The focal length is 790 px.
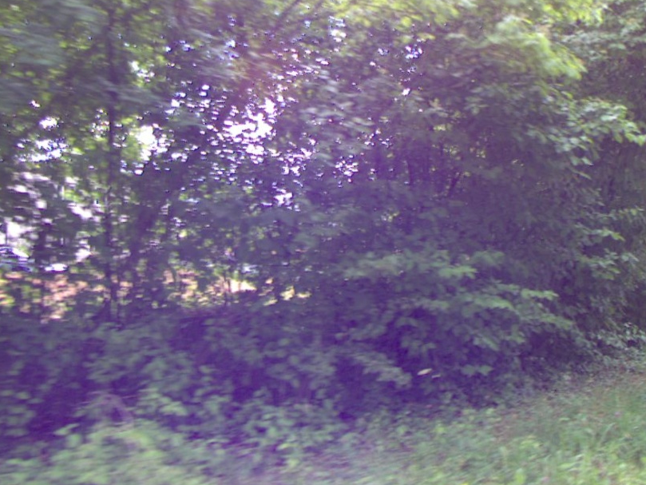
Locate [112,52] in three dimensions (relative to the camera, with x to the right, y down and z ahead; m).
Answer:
(-1.51, -1.30, 5.53)

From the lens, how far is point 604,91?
6.76 meters

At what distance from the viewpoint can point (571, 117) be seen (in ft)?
20.2

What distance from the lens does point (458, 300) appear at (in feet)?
19.2

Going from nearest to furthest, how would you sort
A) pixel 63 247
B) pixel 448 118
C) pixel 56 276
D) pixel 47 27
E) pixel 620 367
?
pixel 47 27 → pixel 56 276 → pixel 63 247 → pixel 448 118 → pixel 620 367

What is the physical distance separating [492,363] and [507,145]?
2.33 meters

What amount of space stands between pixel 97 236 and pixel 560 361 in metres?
4.96

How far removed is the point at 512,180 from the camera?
6636 millimetres

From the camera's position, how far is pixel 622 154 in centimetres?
791

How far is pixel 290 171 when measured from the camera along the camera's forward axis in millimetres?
5844

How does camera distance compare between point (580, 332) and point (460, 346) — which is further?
point (580, 332)

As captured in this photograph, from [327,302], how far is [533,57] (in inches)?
82.5

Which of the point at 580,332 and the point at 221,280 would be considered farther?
the point at 580,332

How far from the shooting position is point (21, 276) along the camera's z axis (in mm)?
4724

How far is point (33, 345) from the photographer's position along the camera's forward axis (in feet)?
15.0

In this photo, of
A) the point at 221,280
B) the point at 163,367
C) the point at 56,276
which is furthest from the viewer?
the point at 163,367

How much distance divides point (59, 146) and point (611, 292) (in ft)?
18.9

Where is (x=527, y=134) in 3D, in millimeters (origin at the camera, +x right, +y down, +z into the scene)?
(1412, -723, 5690)

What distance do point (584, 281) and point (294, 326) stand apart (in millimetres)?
4160

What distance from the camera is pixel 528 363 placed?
8.06 metres

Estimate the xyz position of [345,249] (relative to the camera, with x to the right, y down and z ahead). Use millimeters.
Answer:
(166, 58, 6472)

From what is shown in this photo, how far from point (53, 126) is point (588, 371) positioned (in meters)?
5.54

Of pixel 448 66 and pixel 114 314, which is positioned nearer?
pixel 114 314
